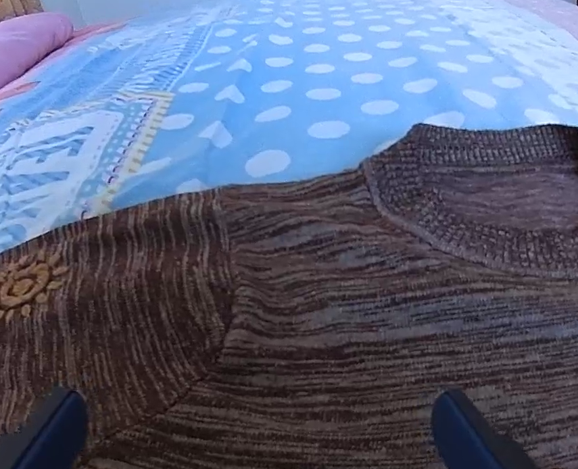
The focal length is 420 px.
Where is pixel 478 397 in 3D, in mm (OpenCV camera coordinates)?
(69, 56, 128)

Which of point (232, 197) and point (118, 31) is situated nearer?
point (232, 197)

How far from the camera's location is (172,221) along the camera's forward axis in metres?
0.22

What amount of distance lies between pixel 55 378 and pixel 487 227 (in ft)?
0.70

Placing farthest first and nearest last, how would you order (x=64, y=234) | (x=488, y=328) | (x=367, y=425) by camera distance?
(x=64, y=234) > (x=488, y=328) > (x=367, y=425)

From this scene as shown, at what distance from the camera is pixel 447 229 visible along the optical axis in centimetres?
19.1

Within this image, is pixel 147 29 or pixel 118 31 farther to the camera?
pixel 118 31

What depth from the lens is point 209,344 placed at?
0.517 ft

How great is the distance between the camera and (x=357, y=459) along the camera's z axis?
0.12 metres

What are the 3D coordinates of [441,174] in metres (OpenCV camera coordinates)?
(0.088, -0.036, 0.226)

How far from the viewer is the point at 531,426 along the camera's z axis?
0.375 feet

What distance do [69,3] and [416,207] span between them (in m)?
2.27

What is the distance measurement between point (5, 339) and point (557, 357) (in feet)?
0.82

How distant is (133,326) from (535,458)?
0.17 m

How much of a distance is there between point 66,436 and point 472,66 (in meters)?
0.44

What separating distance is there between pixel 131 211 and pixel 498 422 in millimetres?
217

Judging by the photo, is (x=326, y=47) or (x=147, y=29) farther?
(x=147, y=29)

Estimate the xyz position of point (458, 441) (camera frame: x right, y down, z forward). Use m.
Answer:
(0.042, 0.049, 0.086)

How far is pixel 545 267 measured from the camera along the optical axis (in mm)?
165

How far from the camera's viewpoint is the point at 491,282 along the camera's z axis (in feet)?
0.54

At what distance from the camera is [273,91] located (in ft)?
1.20

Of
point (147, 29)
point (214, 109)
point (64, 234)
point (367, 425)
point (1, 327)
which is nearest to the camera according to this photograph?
point (367, 425)

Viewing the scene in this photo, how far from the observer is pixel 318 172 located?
0.847ft
